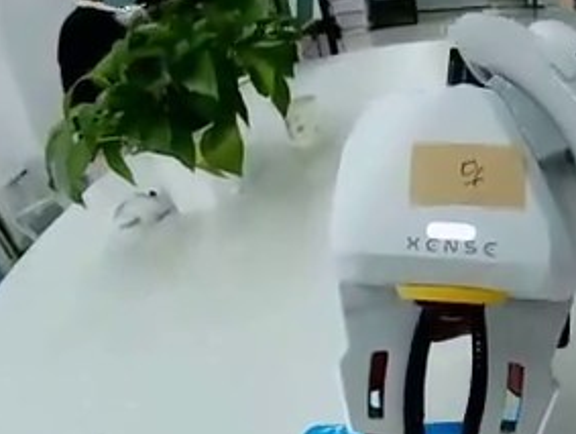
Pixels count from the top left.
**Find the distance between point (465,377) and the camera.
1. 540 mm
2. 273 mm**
2. 273 mm

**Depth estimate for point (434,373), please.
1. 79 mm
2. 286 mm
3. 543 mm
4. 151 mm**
2. 286 mm

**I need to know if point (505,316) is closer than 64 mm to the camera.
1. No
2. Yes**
1. No

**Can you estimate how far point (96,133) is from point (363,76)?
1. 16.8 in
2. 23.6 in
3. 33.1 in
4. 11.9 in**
3. 33.1 in

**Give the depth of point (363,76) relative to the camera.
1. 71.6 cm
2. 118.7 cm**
2. 118.7 cm

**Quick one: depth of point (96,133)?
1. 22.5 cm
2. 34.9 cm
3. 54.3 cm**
3. 54.3 cm

